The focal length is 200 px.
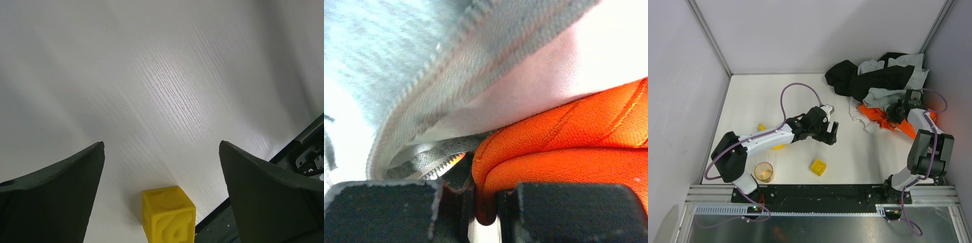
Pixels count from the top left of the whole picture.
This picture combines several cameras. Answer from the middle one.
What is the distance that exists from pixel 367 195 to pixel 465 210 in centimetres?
2.5

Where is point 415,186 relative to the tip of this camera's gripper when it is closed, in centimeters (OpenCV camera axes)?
(-1.1, -0.6, -11.5)

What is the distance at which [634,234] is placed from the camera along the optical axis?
1.14 inches

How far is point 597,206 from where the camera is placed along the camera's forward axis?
3.1 centimetres

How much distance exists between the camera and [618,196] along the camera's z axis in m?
0.03

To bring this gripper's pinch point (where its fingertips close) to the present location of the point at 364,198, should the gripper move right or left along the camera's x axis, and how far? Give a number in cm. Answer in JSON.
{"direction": "left", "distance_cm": 1.9}

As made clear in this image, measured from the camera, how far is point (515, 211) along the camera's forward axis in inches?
1.24

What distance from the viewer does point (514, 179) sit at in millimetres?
65

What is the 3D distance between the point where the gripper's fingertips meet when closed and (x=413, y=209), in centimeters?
11.8

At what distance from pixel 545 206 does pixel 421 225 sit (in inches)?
0.77

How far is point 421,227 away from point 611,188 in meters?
0.03

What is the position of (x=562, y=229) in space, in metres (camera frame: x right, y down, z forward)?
(0.011, 0.016, 0.030)

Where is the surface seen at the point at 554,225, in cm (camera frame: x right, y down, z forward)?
(1.0, 1.6, 3.0)

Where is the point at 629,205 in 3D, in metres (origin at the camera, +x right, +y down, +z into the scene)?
(0.023, 0.013, 0.032)

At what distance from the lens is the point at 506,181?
0.216ft

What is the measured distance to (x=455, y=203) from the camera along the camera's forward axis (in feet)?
0.14

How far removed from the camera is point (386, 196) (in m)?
0.03

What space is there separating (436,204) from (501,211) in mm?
25

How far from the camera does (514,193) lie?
0.03m
